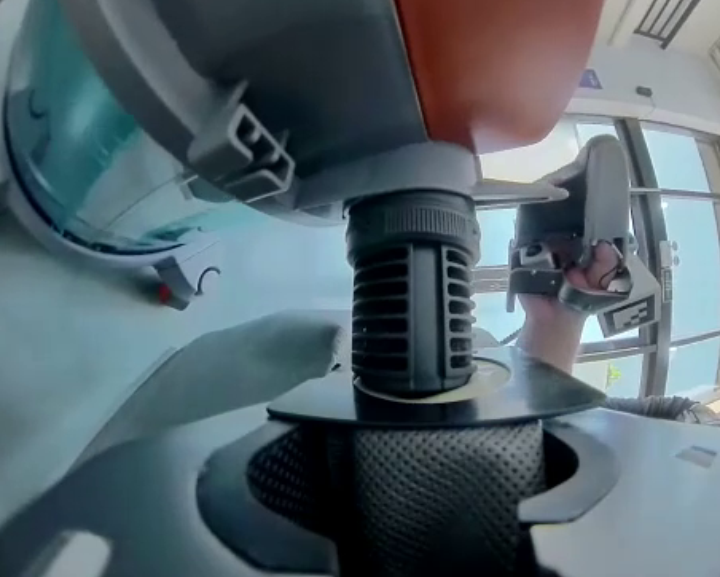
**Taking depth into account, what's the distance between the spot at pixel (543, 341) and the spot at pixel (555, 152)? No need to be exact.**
268 cm.

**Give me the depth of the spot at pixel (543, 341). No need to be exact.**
21 cm.

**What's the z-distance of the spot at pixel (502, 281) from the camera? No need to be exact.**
195 cm.

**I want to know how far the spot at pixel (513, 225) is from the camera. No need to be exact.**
190 cm.

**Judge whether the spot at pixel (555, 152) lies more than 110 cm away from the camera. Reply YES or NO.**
YES.

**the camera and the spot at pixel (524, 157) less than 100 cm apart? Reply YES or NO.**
NO.

